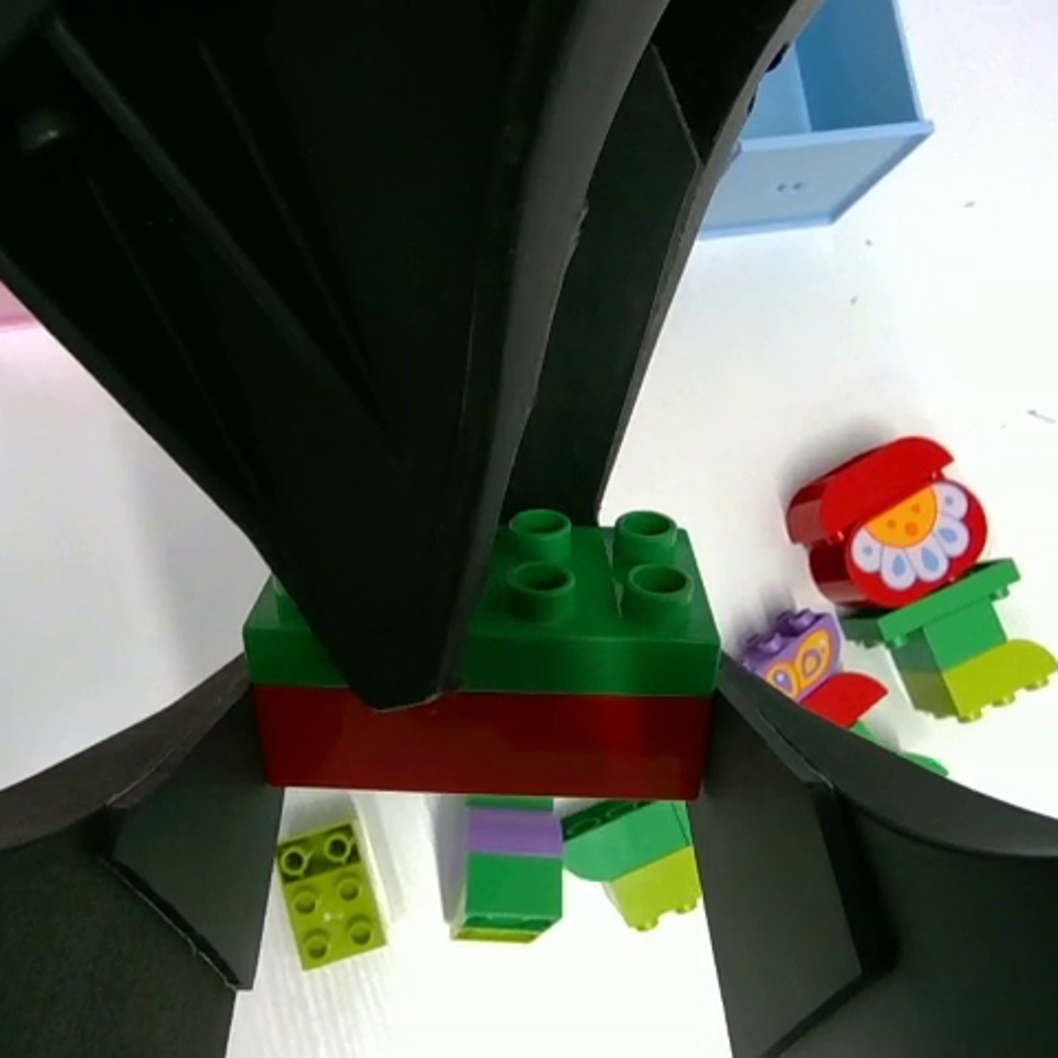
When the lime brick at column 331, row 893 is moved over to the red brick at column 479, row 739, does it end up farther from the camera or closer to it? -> Closer
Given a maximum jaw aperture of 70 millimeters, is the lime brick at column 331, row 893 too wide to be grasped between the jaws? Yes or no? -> No
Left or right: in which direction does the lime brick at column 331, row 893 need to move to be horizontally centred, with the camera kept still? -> Right
